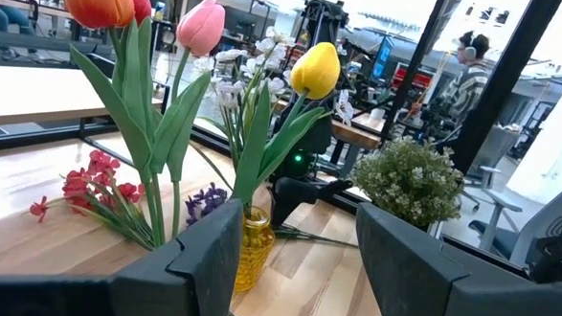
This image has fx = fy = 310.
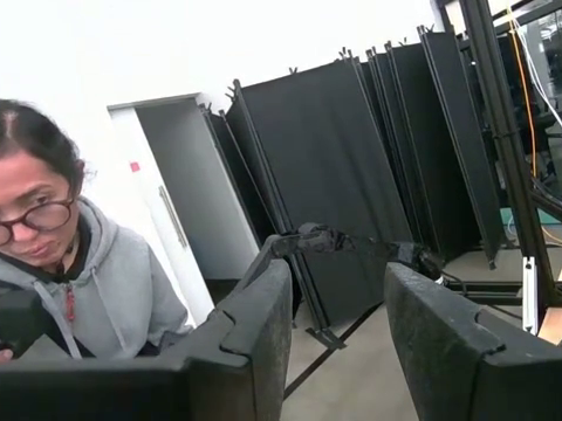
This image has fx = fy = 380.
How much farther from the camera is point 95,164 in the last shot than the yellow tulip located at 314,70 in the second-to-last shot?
112.3 inches
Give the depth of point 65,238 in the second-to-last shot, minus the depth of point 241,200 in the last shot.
-100.7 inches
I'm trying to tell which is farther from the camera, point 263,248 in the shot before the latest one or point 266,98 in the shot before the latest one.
Point 263,248 in the shot before the latest one
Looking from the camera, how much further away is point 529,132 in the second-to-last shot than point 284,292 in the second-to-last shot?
144.8 inches
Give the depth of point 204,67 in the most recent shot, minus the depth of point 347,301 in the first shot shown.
116.3 inches
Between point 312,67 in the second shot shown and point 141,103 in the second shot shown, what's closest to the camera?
Point 312,67 in the second shot shown
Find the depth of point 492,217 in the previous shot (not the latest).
78.3 inches
